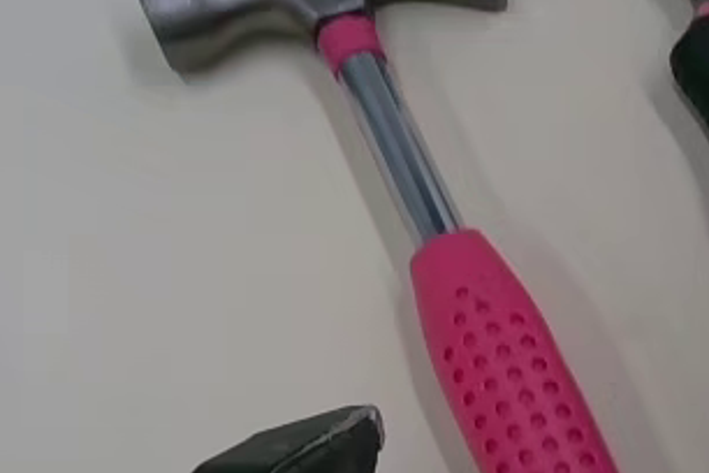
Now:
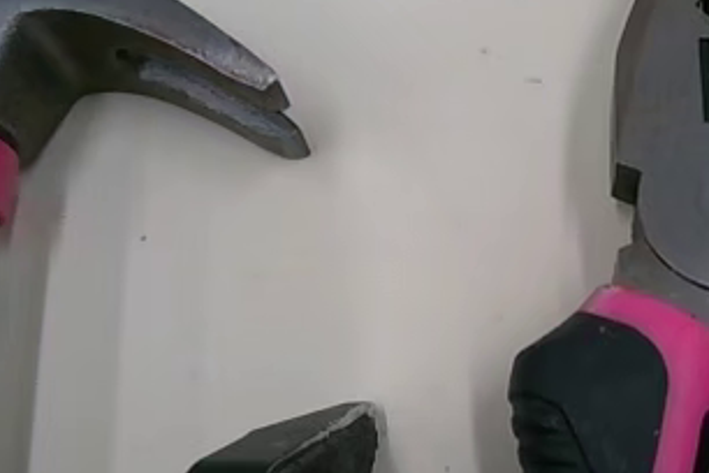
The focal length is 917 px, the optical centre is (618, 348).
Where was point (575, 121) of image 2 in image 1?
out of view
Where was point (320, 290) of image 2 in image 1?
[552, 63]
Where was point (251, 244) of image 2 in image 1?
[506, 52]
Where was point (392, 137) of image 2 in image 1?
out of view
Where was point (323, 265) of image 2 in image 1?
[547, 52]
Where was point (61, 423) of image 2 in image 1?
[456, 157]
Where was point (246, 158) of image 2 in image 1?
[480, 15]
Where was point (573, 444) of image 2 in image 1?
out of view
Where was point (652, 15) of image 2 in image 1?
out of view
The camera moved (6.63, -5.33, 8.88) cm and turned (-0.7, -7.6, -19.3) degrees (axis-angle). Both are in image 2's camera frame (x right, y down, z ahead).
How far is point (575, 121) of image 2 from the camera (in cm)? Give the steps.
In image 1: out of view, so can't triangulate
Depth ≈ 11.3 cm
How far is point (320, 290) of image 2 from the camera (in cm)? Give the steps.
In image 1: (552, 63)
Lens distortion: small
With the camera's turn undone = (552, 63) rotated by (0.7, 7.6, 19.3) degrees = (772, 64)
Disparity in x = 772 - 320 = 452 px
Pixels from centre = 772 - 618 = 154 px
Depth = (focal length * move right - pixels from centre * move ahead) / disparity = (917 * 6.63 - 154 * 8.88) / 452 = (6079.71 - 1367.52) / 452 = 4712.19 / 452 = 10.4 cm
